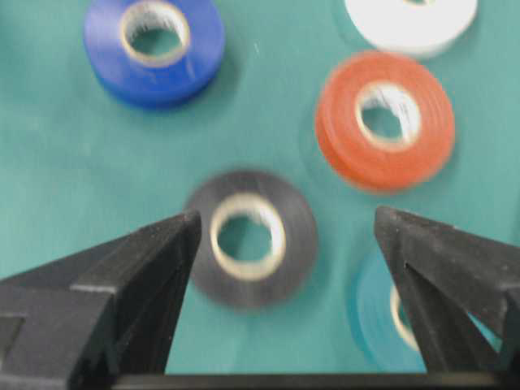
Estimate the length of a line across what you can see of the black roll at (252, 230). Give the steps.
True size ≈ 6.9 cm
Opposite edges: (248, 170), (257, 307)
Size in pixels = √((257 − 248)² + (307 − 170)²) = 137 px
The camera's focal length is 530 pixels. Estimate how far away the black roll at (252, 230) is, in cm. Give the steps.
Distance from the camera = focal length × true size ÷ size in pixels = 530 × 6.9 ÷ 137 = 26.7 cm
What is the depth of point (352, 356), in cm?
27.0
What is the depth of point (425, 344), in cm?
12.1
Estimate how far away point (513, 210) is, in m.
0.301
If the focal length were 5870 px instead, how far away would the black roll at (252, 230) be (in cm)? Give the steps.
Distance from the camera = focal length × true size ÷ size in pixels = 5870 × 6.9 ÷ 137 = 295.6 cm
